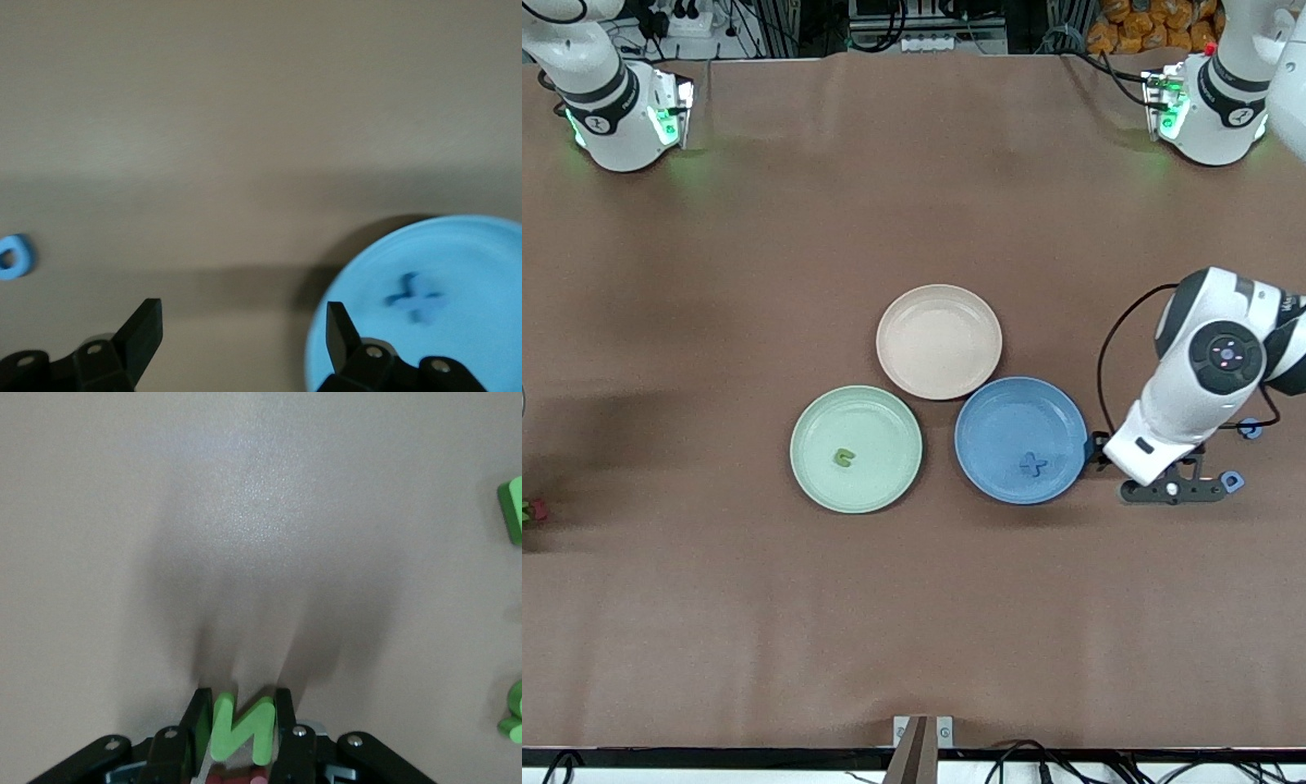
- Is the separation between the bright green Z-shaped letter seen at x=244, y=728 and the tool tip below 0.037 m?
[A] Yes
[B] No
- A
